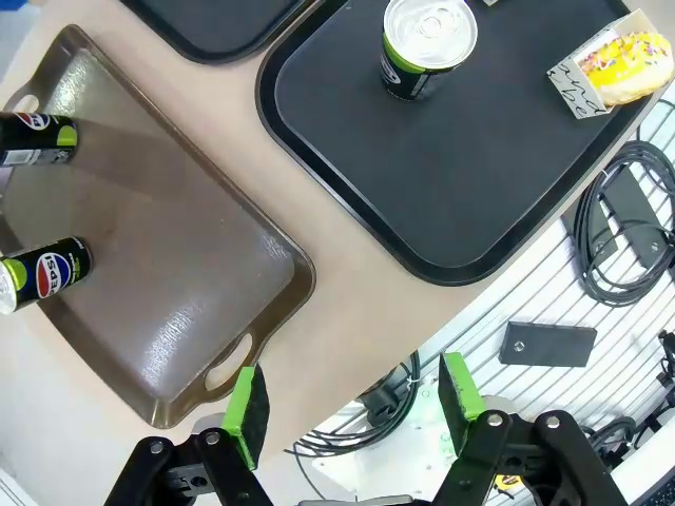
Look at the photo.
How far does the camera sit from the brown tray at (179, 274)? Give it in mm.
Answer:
347 millimetres from the camera.
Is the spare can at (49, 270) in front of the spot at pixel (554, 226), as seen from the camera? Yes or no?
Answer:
yes
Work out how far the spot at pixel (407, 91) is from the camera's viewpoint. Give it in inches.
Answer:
Around 9.9 inches.
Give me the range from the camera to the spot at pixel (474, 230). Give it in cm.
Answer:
Roughly 31.1 centimetres.
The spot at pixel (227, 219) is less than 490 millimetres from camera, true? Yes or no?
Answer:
yes
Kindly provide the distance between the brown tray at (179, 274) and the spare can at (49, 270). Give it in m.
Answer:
Just about 0.133 metres.
